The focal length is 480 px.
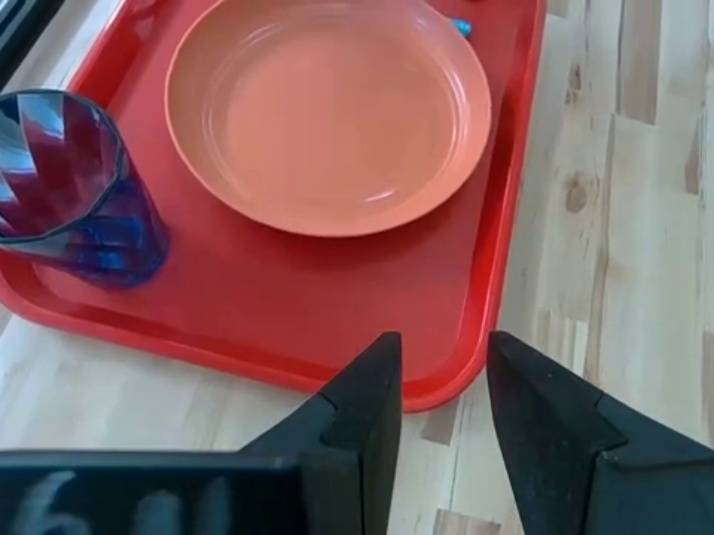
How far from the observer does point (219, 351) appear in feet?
1.072

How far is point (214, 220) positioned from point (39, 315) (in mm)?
126

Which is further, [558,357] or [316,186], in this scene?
[316,186]

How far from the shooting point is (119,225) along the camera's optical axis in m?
0.279

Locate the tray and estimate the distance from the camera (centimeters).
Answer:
(225, 321), 34.9 centimeters

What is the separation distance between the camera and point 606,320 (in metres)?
0.358

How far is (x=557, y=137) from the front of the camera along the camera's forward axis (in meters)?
0.417

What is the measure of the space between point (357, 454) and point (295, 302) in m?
0.302

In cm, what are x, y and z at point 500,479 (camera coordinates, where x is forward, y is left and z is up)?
(31.7, -9.8, -14.4)

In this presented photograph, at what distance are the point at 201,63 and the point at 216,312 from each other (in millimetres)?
202

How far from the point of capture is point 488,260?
1.160ft

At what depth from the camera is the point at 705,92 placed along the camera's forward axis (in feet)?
1.451

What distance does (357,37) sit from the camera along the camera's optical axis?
0.445 metres

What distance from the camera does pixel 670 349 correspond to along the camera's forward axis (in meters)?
0.351

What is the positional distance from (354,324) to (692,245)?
29.6 cm

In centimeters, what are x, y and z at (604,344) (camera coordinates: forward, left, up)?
(35.1, -19.0, -5.9)

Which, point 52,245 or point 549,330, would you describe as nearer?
point 52,245

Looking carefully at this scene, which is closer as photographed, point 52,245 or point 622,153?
point 52,245
